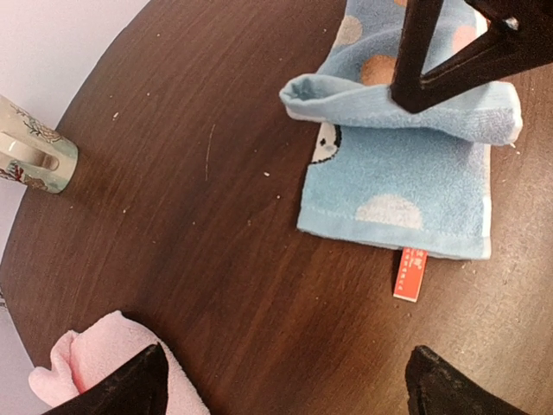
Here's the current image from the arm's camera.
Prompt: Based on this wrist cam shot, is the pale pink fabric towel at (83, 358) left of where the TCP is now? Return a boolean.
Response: true

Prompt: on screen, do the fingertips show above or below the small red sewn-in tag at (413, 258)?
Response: below

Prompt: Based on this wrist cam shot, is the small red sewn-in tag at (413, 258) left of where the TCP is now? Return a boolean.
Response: false

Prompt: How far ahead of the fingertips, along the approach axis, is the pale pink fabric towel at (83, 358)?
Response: 2.7 inches

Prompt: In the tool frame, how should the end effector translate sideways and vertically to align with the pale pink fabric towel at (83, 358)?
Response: left: 7.5 inches and down: 4.7 inches

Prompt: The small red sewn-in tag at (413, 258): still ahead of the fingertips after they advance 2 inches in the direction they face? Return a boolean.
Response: true

